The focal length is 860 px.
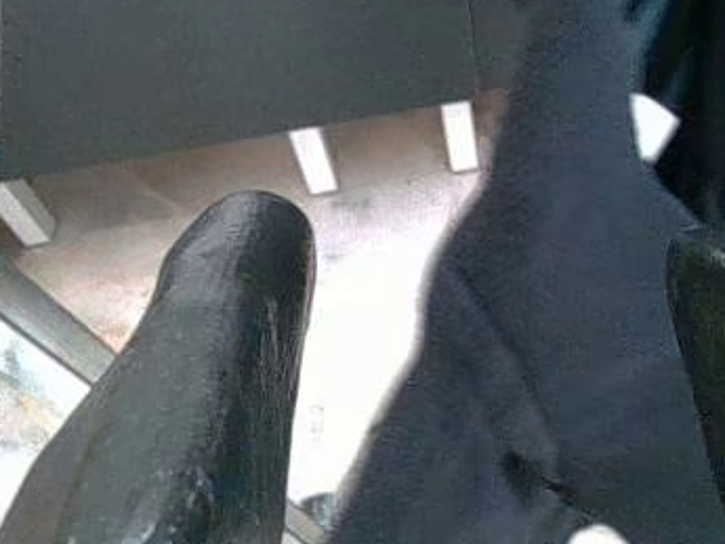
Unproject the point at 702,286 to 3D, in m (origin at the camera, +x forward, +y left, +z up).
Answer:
(0.087, -0.036, -0.002)

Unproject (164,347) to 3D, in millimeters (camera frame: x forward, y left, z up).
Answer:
(68, 15, -6)

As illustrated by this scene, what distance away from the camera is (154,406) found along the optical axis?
0.063 metres

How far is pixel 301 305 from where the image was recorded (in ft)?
0.307

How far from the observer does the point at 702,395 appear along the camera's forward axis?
9.1 centimetres

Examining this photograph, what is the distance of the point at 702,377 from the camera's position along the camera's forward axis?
9.0cm

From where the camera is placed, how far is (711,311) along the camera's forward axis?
84mm

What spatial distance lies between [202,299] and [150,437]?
0.015 metres

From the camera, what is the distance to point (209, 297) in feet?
0.241

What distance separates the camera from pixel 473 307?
0.417 ft

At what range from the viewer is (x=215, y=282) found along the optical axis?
7.6 cm

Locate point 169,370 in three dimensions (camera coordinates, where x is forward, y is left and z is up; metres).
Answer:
(0.066, 0.014, -0.007)

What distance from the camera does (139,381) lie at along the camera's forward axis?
0.215 feet
